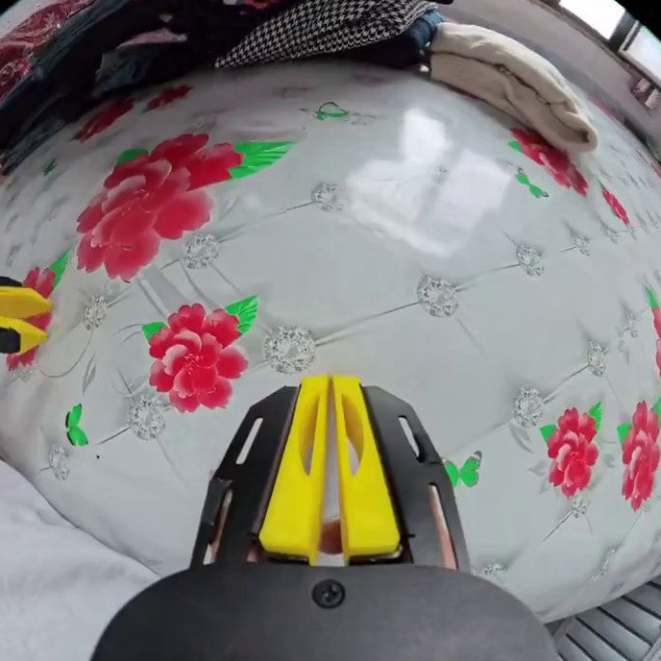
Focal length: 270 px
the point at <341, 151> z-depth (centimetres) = 21.2
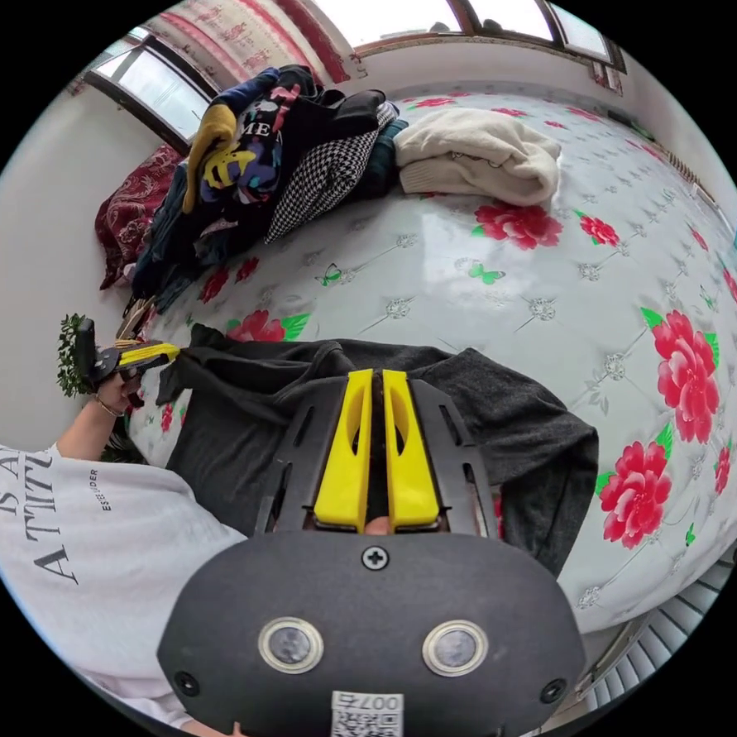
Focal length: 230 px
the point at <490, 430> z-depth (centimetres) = 19.4
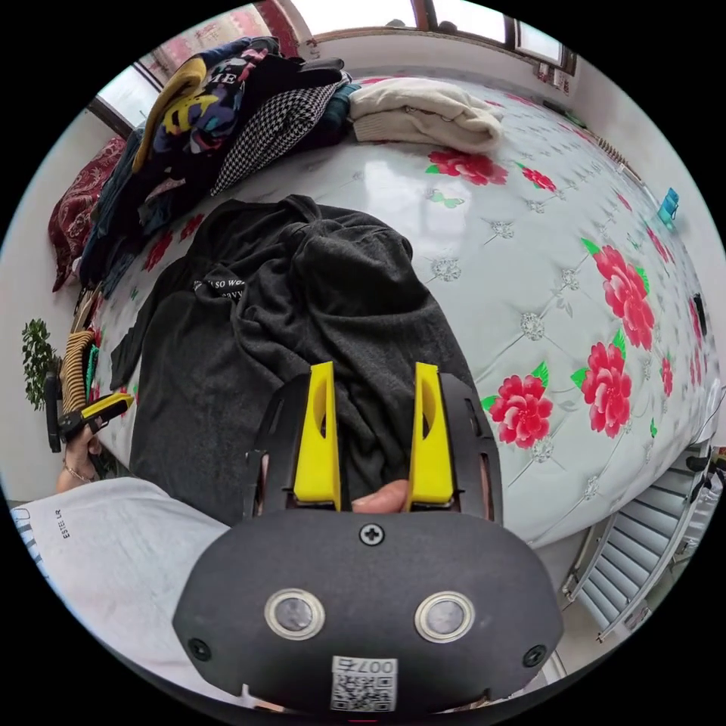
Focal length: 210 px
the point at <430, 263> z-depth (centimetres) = 20.5
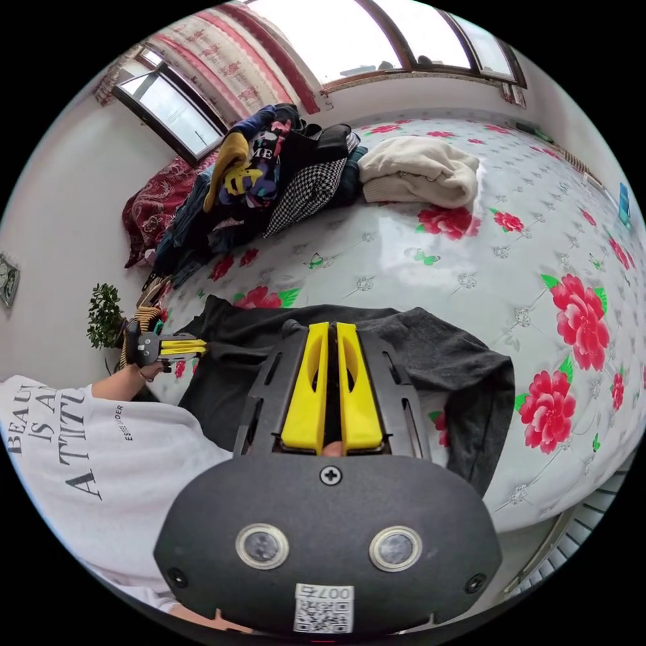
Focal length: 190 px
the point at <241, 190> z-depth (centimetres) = 29.9
